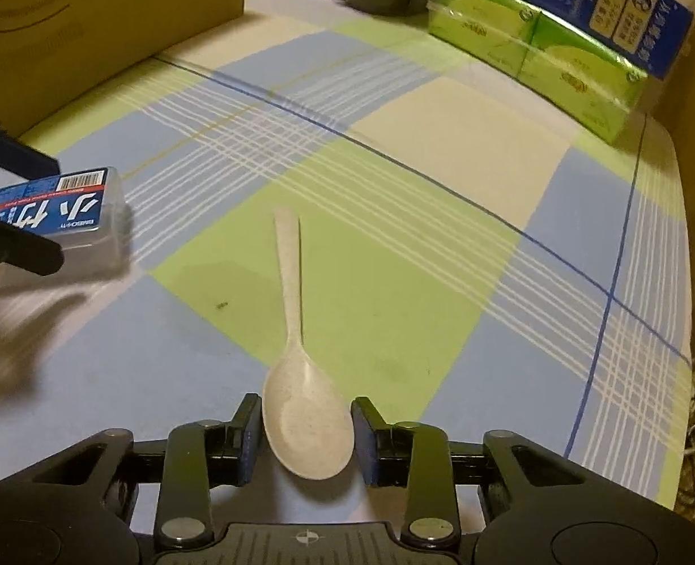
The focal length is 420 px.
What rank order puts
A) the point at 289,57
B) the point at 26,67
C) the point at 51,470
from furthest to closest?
the point at 289,57
the point at 26,67
the point at 51,470

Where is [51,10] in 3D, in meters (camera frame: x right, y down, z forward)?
(-0.217, -0.215, 0.214)

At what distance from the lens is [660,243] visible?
298 millimetres

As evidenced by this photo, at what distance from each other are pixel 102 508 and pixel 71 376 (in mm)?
134

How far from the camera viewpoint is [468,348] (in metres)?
0.205

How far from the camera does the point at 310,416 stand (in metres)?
0.142

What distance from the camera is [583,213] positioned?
294mm

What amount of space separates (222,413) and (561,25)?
1.530 feet

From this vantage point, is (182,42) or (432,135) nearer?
(432,135)

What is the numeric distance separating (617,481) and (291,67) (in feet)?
1.312

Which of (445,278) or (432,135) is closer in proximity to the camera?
(445,278)

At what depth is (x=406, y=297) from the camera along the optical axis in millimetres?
217

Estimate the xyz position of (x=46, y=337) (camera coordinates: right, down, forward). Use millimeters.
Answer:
(-144, 25, 165)

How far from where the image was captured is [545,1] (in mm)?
342

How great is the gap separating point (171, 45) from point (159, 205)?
0.822 feet

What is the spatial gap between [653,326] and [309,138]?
27.8cm

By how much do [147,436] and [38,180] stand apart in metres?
0.154

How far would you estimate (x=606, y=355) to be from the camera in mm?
218

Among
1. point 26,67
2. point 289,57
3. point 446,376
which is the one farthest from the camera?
point 289,57

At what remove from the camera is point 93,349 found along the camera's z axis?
0.550ft

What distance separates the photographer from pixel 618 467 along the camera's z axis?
175mm

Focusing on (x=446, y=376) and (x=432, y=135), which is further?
(x=432, y=135)

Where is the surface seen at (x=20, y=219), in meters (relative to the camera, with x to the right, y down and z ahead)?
(-0.163, -0.035, 0.166)
